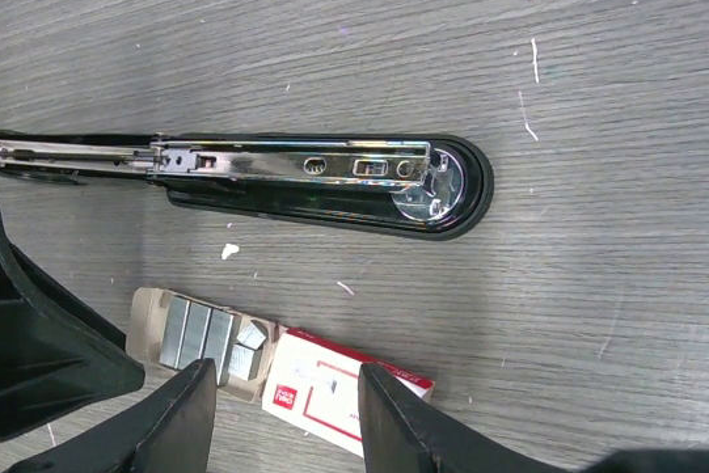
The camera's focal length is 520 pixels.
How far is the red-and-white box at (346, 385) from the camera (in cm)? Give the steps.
Actual size ≈ 4.0 cm
Opposite edges: (326, 439), (360, 352)
Size in the image = √((360 − 326)² + (439 − 352)²) = 93 px
Depth = focal length × actual size / size in the image = 520 × 4.0 / 93 = 22.4 cm
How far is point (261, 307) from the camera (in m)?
0.250
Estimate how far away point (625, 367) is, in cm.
18.1
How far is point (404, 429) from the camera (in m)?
0.094
